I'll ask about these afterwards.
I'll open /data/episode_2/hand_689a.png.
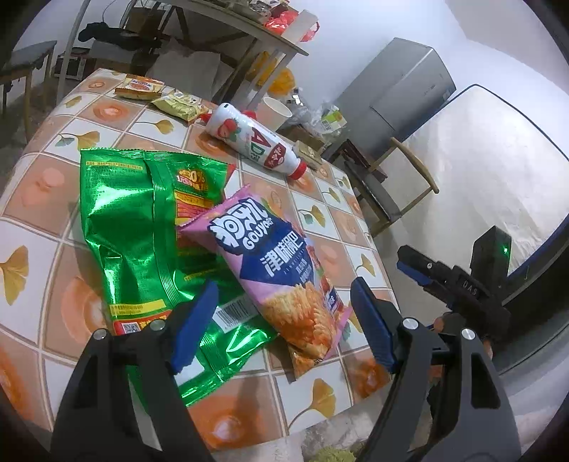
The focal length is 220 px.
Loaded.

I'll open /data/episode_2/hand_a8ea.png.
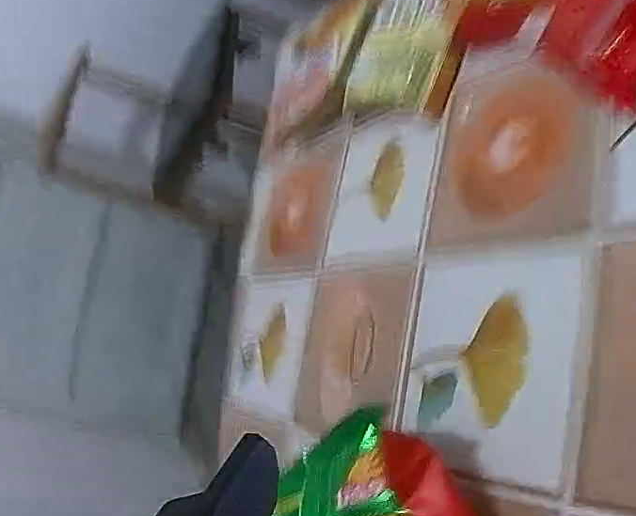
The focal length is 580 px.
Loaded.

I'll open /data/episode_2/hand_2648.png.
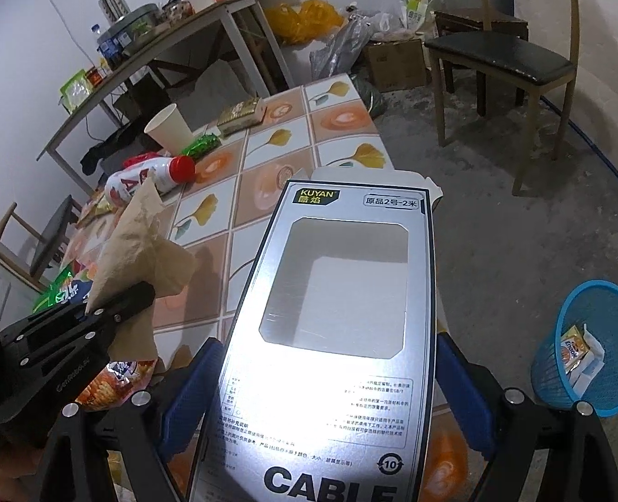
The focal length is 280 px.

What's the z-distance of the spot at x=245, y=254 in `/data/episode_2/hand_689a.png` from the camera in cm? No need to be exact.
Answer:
It's roughly 17cm from the lens.
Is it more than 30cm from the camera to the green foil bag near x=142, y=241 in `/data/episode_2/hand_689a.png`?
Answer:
No
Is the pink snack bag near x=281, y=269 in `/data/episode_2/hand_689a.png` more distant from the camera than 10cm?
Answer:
Yes
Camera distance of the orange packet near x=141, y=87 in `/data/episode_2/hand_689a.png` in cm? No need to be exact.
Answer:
The depth is 28cm.
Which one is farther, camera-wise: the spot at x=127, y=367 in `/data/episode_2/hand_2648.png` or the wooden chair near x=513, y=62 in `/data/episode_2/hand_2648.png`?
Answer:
That would be the wooden chair near x=513, y=62 in `/data/episode_2/hand_2648.png`.
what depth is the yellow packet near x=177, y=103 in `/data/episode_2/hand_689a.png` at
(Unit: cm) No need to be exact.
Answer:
It's roughly 32cm from the lens.
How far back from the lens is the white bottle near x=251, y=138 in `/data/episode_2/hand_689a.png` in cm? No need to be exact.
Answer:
I'd estimate 35cm.
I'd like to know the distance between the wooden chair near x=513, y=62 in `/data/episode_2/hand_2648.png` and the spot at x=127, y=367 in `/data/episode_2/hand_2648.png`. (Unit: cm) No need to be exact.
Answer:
Around 94cm.
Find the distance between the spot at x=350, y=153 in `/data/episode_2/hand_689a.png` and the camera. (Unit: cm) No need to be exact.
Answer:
145cm.
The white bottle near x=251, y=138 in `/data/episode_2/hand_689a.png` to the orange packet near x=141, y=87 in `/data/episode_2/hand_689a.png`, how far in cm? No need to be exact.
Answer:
It's about 25cm.
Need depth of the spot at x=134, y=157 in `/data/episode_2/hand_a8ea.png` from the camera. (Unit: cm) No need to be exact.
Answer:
163cm or so.
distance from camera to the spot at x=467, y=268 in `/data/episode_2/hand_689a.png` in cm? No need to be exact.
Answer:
Looks like 103cm.
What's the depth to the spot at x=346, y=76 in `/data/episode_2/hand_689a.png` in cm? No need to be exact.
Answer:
Somewhere near 186cm.
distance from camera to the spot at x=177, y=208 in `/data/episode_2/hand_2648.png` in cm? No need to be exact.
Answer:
That's 36cm.
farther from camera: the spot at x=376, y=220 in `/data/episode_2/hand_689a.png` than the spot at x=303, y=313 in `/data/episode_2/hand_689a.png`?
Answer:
Yes
